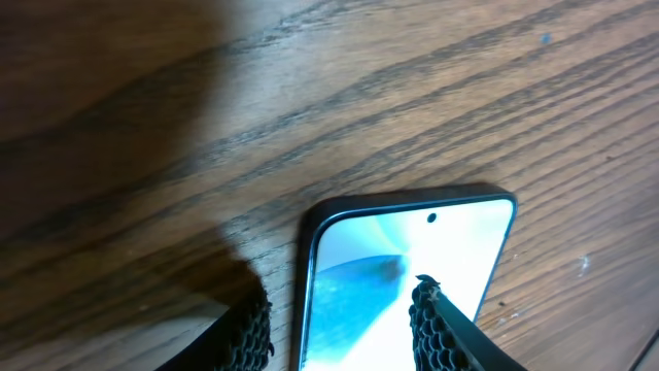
Work out how far left or right the phone at x=381, y=238 is from the claw.
Right: 1.5 centimeters
Say the depth of the phone at x=381, y=238.
9.5 centimeters
Looking at the wrist camera feed, what's the up/down separation between the phone at x=381, y=238 and the gripper's pointing line?
Up: 1.7 centimeters
